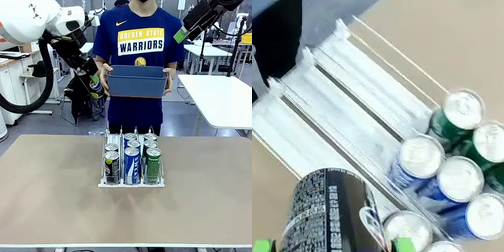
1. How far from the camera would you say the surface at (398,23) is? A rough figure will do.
The camera is 631 millimeters from the surface at (398,23).
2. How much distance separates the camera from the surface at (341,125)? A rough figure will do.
That's 557 millimeters.
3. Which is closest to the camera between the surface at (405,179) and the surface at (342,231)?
the surface at (342,231)
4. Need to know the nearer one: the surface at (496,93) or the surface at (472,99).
The surface at (472,99), I think.
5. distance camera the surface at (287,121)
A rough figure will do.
Estimated at 552 millimeters.
